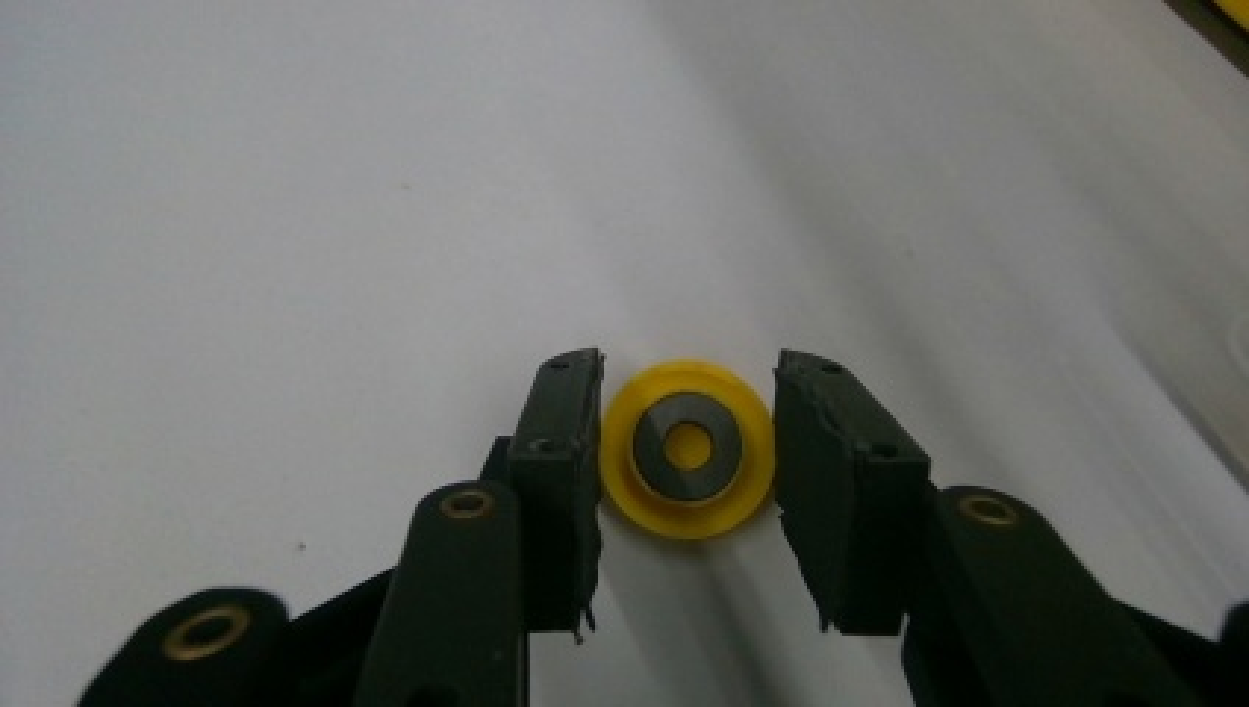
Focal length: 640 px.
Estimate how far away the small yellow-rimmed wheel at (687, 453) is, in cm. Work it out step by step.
Real span ≈ 2.7 cm
Endpoints: (687, 360), (687, 537)
Apparent span = 537 − 360 = 177 px
Depth = focal length × real span / apparent span = 640 × 2.7 / 177 = 9.8 cm
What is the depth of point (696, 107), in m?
0.143
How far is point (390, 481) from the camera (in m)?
0.112
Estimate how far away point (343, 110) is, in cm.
14.3
